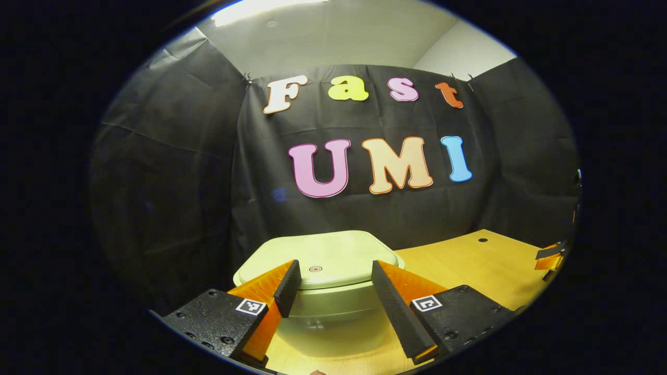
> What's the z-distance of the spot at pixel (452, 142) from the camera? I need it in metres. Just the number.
0.682
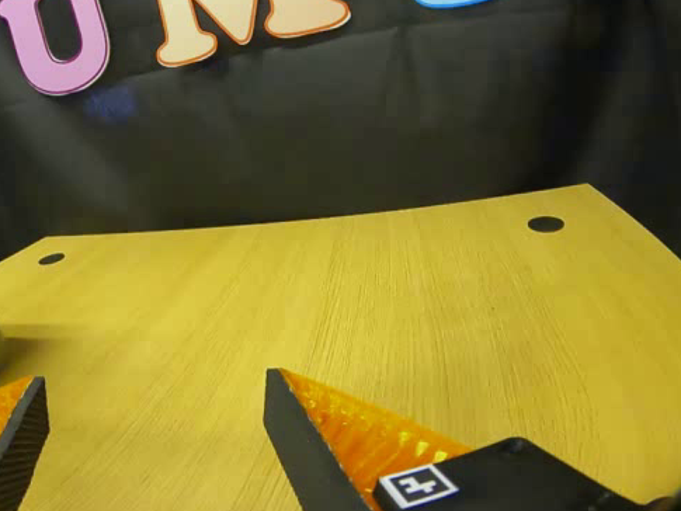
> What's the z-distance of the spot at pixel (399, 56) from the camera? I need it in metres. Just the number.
0.678
